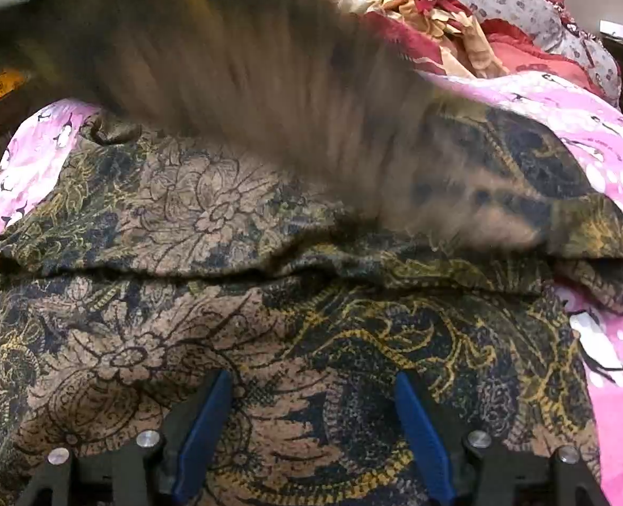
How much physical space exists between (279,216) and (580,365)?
6.08 inches

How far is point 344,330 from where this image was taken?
0.415 feet

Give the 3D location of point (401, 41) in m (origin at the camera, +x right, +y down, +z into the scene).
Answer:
(0.190, -0.462, 0.576)

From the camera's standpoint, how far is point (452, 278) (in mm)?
131

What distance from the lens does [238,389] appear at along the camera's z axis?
0.362 ft

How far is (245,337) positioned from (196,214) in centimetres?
9.3

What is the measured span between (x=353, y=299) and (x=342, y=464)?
68 millimetres

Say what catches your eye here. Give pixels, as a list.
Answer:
- garment (240, 67)

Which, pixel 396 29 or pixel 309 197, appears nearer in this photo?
pixel 309 197

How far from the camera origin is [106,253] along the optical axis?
0.16 m

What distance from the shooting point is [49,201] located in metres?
0.22

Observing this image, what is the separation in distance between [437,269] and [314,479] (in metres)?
0.10

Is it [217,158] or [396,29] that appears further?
[396,29]

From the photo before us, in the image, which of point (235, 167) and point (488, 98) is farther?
point (488, 98)

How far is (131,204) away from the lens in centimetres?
19.8

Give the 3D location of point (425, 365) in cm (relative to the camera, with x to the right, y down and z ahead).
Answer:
(4.3, 4.1, 11.1)

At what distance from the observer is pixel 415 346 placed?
11.8 cm

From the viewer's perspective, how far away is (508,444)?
7.8cm
